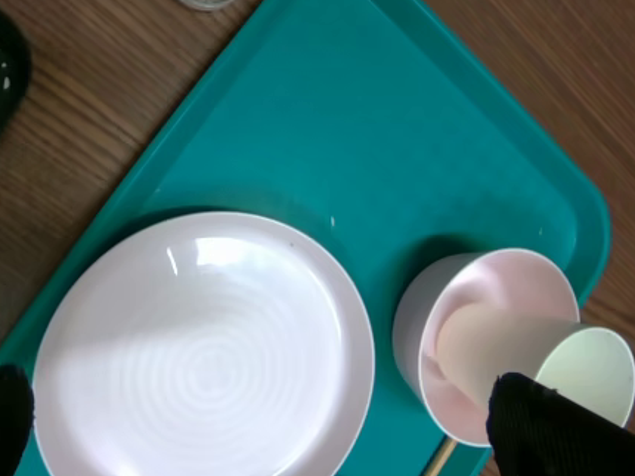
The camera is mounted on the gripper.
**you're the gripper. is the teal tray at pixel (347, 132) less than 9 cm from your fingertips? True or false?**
False.

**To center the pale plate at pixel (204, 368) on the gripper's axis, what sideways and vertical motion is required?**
3.3 cm left, 12.1 cm down.

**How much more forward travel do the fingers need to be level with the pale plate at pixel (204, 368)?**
13.5 cm.

